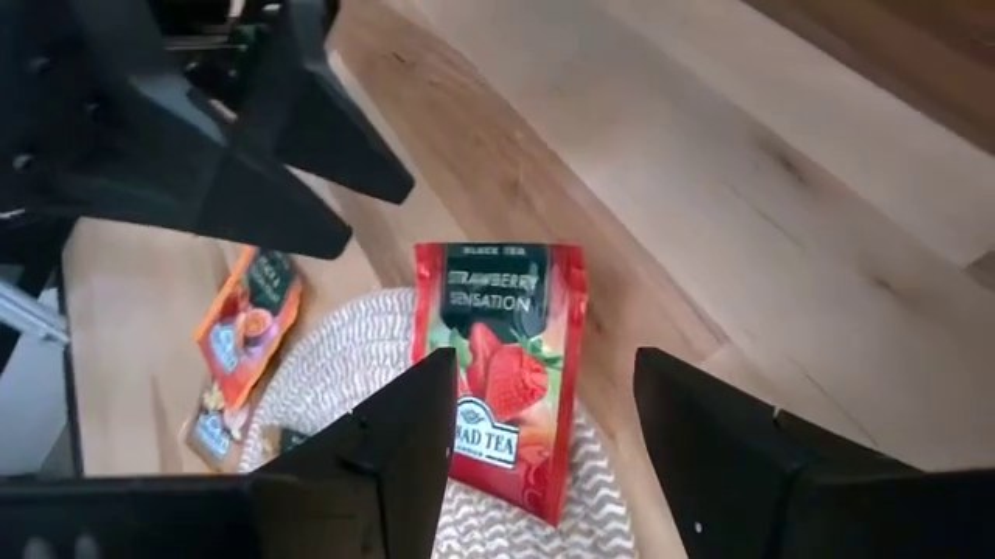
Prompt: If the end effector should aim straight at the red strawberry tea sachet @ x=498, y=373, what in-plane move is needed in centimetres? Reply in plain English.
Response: 1.3 centimeters to the left and 2.2 centimeters down in the gripper's own frame.

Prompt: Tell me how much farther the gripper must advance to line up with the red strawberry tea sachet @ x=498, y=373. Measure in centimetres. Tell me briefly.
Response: 3.2 centimeters in the pointing direction.

